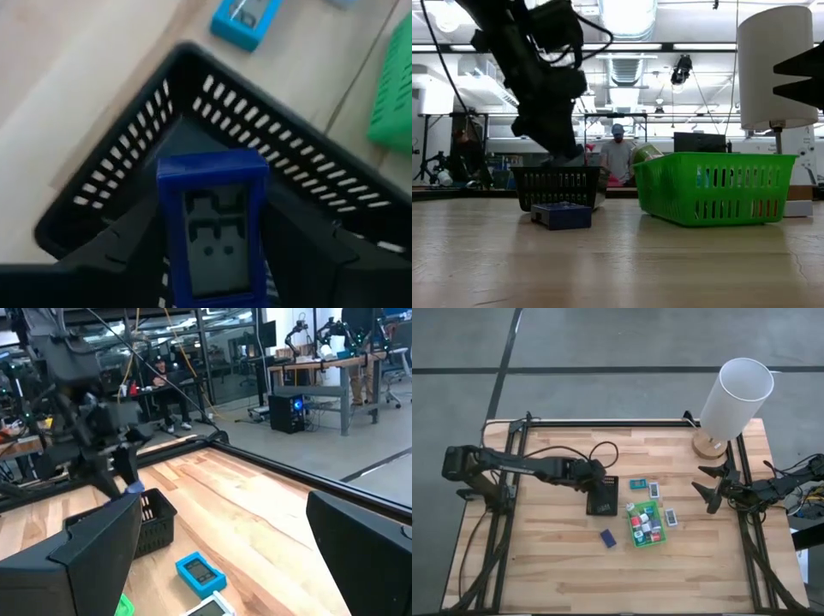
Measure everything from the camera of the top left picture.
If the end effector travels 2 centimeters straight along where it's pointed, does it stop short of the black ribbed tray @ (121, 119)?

yes

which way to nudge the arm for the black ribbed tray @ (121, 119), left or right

left

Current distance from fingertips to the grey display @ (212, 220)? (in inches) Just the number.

0.6

